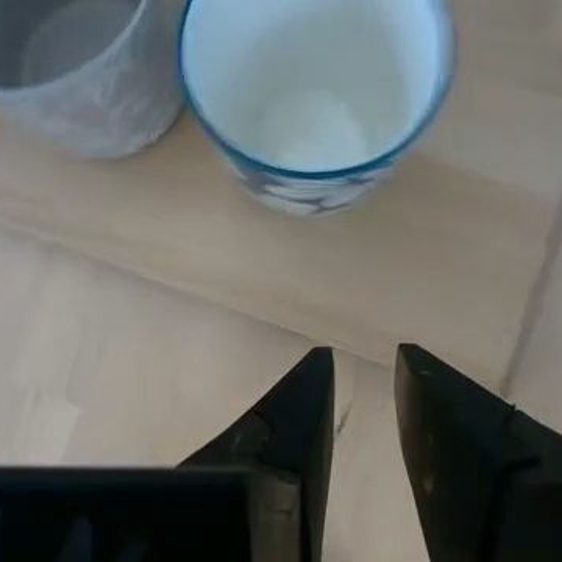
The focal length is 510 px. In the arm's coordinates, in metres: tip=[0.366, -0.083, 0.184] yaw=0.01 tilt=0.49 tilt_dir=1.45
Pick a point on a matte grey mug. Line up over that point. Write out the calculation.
Matte grey mug: pixel (55, 64)
Going straight down, the gripper lands at: (303, 361)
Offset right in the image ≈ -0.131 m
Offset up in the image ≈ 0.151 m
Image right, in the arm's axes = (cos(yaw), sin(yaw)) = (cos(0.01), sin(0.01)) = (1.000, 0.010)
Image up, in the arm's axes = (-sin(yaw), cos(yaw)) = (-0.010, 1.000)
Move = offset right * image right + offset up * image up = -0.131 * (1.000, 0.010) + 0.151 * (-0.010, 1.000) = (-0.133, 0.150) m
Goal = tip + move = (0.366, -0.083) + (-0.133, 0.150) = (0.233, 0.067) m
Distance to move = sqrt((-0.133)^2 + 0.150^2) = 0.200 m
Lined up to begin with (within 0.02 m)? 0.200 >= 0.02, so no
